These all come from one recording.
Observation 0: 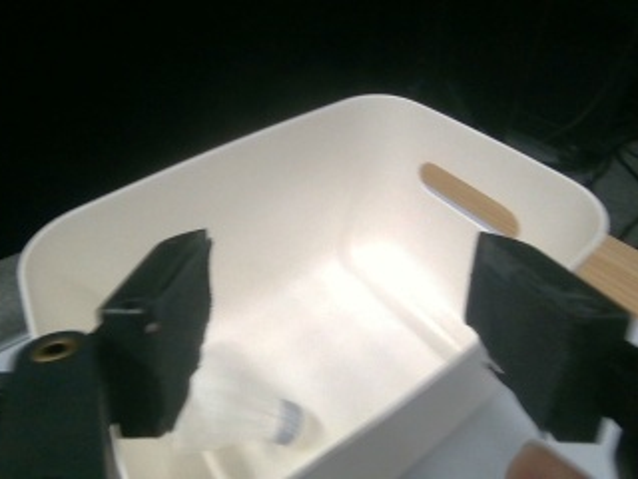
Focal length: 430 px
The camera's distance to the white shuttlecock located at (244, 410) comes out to 0.27 m.
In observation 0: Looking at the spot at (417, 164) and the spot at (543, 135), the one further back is the spot at (543, 135).
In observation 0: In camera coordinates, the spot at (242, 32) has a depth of 1.09 m.
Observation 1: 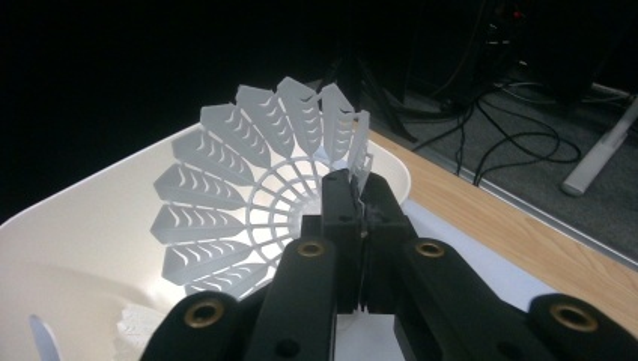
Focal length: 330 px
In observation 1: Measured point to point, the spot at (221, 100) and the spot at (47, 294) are 1.12 m apart.
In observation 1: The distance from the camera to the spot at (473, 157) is 1.38 m.
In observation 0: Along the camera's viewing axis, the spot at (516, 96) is 1.30 m out.
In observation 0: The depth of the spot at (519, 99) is 1.31 m.
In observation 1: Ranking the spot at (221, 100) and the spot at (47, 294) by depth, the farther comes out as the spot at (221, 100).
